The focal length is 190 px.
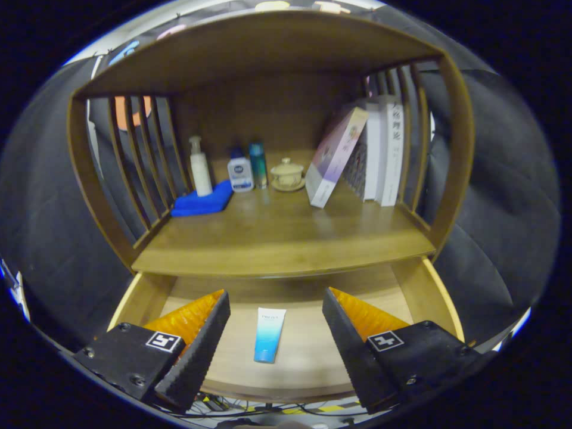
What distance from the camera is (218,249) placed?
11.74 inches

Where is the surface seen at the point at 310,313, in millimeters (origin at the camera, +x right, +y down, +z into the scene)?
(44, 193, 285)

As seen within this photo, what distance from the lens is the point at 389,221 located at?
327 mm

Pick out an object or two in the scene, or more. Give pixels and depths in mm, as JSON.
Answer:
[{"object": "drawer", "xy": [429, 292], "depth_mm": 212}, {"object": "counter", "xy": [280, 244], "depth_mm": 301}, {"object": "blue tube", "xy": [269, 335], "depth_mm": 244}]

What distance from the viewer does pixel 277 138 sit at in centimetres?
47.4

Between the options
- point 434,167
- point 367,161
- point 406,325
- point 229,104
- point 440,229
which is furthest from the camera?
point 434,167

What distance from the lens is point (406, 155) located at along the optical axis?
30.3cm

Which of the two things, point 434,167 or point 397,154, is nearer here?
point 397,154

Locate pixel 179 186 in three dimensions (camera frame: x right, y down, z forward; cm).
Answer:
(-30.1, -9.2, 48.0)

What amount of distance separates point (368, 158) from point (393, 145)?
66mm

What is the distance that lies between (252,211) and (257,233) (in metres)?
0.10

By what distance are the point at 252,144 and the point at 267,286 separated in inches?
15.09

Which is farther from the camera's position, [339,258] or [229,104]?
[229,104]

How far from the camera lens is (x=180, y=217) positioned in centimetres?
41.2

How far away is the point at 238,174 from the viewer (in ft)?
1.58

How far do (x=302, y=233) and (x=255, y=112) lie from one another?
1.228 feet

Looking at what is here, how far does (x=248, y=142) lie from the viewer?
478 millimetres

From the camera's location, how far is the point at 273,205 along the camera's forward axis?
42.7 cm
